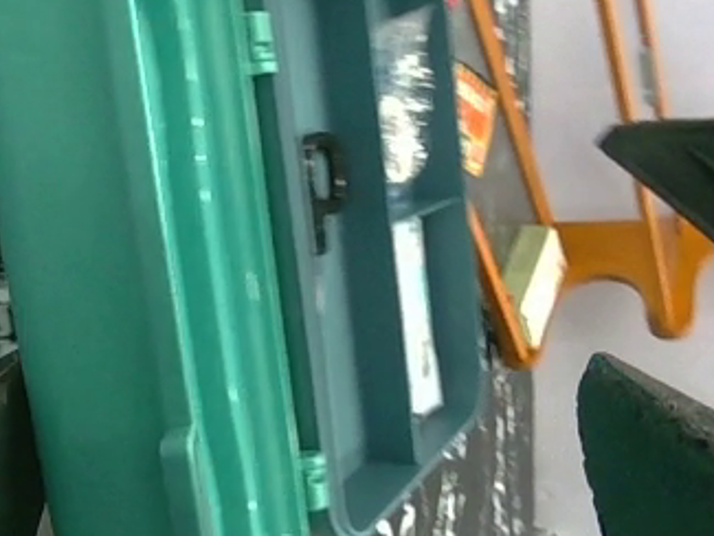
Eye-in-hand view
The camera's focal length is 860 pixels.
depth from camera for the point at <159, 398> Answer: It's about 12.2 cm away.
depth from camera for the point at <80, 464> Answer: It's about 12.3 cm away.
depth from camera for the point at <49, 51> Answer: It's about 11.7 cm away.
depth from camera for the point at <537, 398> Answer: It's about 100.4 cm away.
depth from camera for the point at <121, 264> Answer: It's about 12.0 cm away.
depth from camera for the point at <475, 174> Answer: It's about 76.9 cm away.
